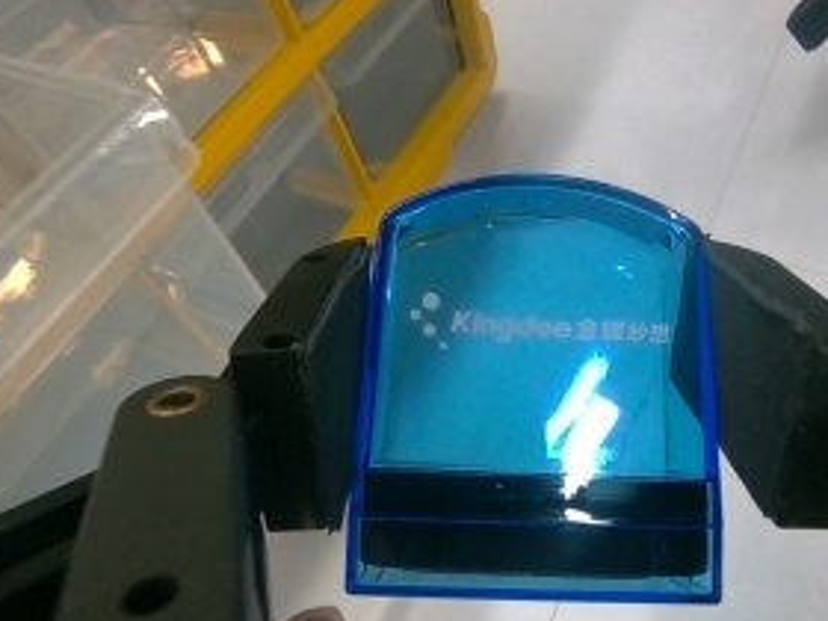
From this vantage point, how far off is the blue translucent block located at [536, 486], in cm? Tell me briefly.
Roughly 9.2 centimeters.

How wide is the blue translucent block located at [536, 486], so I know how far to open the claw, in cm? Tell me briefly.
Probably around 5.1 centimeters.

